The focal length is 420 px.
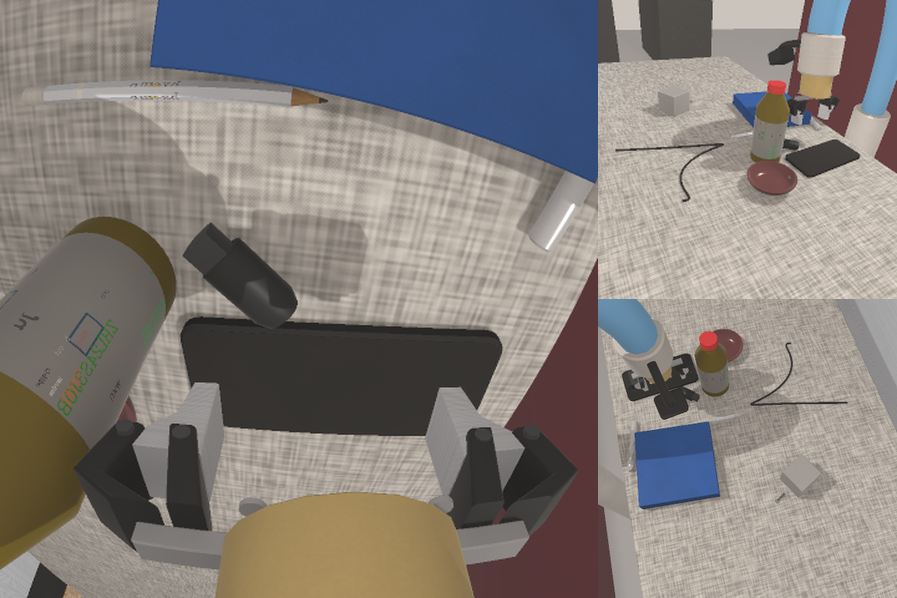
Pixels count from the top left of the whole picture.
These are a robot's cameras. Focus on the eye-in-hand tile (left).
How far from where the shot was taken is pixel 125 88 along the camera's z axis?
0.394 feet

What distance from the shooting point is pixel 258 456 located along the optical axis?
0.244 meters

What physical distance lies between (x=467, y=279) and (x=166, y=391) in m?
0.161

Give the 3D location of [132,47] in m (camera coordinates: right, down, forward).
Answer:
(-0.057, -0.087, 0.118)

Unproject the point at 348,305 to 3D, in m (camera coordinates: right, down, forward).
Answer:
(0.021, 0.003, 0.174)

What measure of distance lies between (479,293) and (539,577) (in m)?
0.662

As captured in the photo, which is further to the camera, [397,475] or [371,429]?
[397,475]

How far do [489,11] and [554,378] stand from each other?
0.694 metres

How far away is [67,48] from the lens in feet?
0.382

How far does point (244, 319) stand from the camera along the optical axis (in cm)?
18.0

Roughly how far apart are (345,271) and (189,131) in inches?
3.14

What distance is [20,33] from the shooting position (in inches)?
4.38

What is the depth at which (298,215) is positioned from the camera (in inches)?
6.00

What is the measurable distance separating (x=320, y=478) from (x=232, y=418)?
8.5 cm

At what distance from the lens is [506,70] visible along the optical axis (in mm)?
92

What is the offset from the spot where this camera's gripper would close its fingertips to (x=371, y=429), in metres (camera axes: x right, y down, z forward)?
(0.029, 0.033, 0.086)

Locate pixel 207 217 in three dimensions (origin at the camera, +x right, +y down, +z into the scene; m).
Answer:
(-0.035, -0.031, 0.155)

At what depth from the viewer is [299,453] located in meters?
0.239

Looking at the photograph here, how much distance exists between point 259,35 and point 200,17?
1.7 centimetres

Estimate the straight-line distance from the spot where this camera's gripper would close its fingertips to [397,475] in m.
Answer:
0.159

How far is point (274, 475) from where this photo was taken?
25.5 cm
